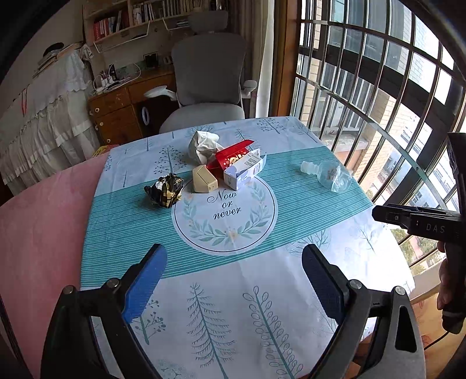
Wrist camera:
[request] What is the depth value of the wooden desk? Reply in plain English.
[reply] It's 100.7 cm away.
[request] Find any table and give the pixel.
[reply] (262, 291)
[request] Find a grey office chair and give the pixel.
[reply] (207, 76)
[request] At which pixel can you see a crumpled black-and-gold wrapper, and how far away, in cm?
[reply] (164, 191), 29.7 cm
